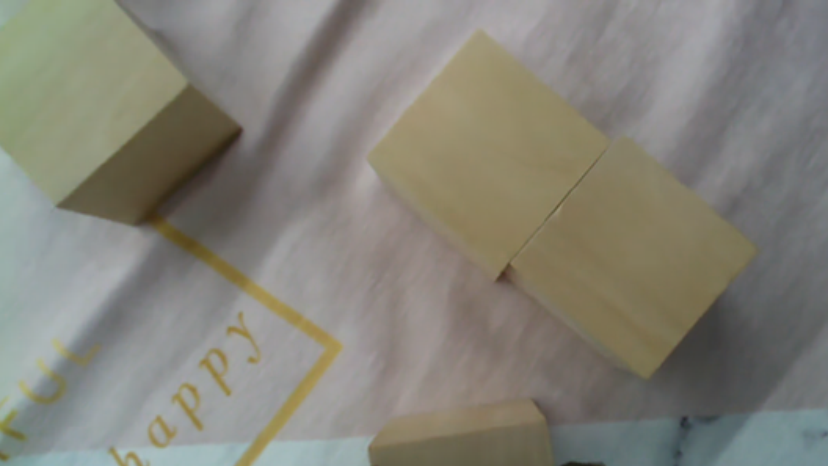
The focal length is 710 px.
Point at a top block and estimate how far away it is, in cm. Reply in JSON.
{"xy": [486, 151], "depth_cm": 23.9}
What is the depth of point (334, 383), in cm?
28.8
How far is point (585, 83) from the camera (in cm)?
29.9
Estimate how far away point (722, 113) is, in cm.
30.0
